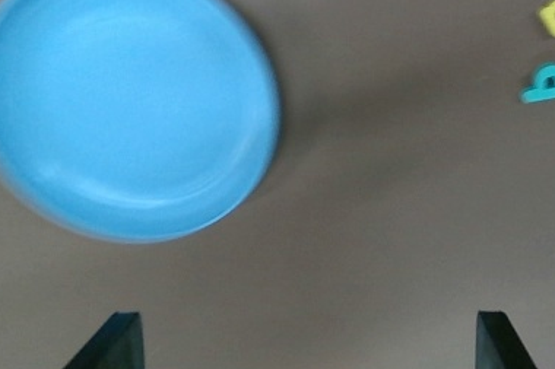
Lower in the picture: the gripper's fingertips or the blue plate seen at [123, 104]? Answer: the gripper's fingertips
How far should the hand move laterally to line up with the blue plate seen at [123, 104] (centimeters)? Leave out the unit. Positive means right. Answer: -14.6
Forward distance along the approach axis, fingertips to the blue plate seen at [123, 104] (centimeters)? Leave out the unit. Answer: 23.5
